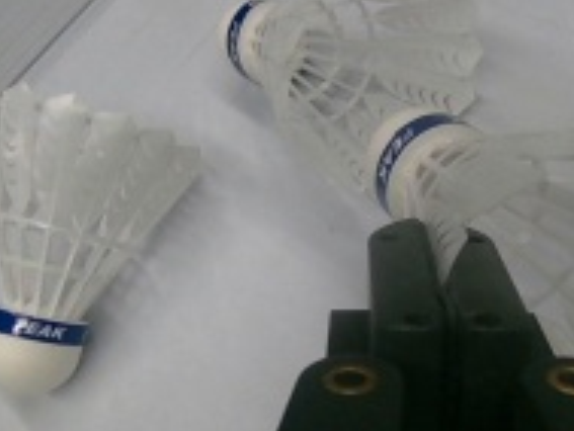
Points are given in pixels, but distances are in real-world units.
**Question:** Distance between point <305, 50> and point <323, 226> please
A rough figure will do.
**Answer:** 5 cm

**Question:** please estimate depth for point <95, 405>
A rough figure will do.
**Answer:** 19 cm

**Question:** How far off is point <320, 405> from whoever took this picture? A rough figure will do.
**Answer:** 7 cm

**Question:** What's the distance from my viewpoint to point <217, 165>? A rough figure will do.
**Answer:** 21 cm

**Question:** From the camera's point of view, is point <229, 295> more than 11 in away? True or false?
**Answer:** False

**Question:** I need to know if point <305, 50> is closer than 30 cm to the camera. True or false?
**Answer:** True

